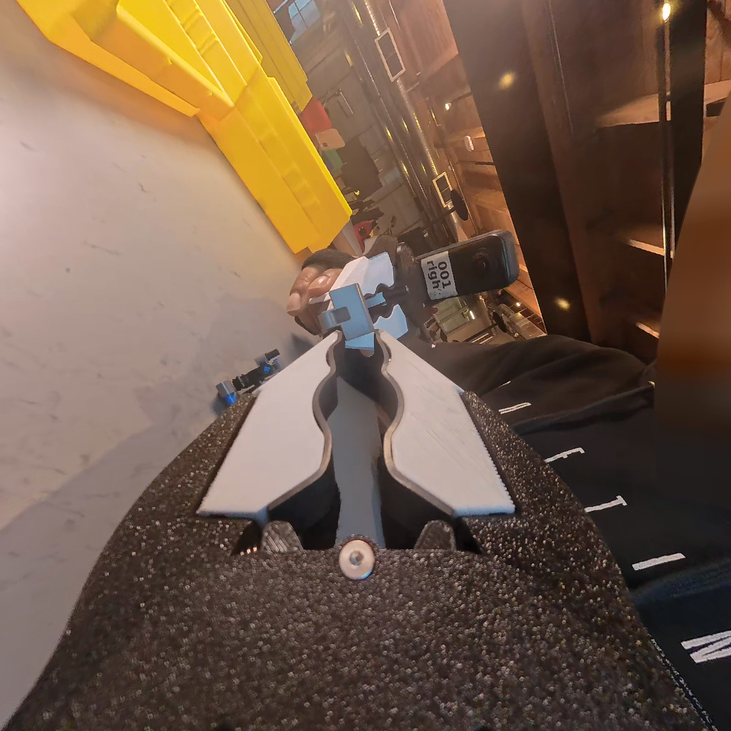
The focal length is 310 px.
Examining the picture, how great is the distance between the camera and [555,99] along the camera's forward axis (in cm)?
305.1

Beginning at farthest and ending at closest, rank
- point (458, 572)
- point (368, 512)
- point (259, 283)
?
1. point (259, 283)
2. point (368, 512)
3. point (458, 572)

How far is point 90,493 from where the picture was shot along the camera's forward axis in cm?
10.2

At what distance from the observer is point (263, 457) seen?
7.5 cm

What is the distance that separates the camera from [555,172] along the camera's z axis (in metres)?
3.421

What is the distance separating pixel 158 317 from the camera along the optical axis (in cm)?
16.7

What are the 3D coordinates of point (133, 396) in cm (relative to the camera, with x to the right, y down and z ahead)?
(-10.0, 1.3, 13.2)

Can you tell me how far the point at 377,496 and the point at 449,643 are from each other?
273 millimetres

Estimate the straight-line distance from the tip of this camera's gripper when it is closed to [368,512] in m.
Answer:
0.183

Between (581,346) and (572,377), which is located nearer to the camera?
(572,377)

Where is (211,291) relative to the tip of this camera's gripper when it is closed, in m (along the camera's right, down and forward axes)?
(-0.113, -0.040, 0.073)

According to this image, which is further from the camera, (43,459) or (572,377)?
(572,377)

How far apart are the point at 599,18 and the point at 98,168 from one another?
4241mm

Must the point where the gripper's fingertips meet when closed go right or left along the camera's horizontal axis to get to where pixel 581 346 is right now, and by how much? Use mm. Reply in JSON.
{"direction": "right", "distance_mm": 277}

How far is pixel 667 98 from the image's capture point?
2157 mm

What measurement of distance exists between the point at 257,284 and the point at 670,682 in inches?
12.72

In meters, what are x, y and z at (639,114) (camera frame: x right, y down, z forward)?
(2.330, -2.133, 2.605)

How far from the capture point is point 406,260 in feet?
0.862

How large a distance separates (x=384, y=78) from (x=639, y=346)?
536.7 cm

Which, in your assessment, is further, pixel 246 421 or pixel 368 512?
pixel 368 512

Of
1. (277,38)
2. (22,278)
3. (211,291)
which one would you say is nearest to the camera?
(22,278)

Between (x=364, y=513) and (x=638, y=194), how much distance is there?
447.5 cm

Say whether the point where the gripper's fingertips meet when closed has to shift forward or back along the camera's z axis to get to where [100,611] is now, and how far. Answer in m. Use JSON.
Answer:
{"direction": "back", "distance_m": 0.104}

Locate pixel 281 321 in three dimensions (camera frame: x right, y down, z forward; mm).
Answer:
(-84, -44, 307)

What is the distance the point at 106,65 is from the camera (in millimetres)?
239

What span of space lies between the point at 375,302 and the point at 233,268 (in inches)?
5.38

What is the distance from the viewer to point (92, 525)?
98 mm
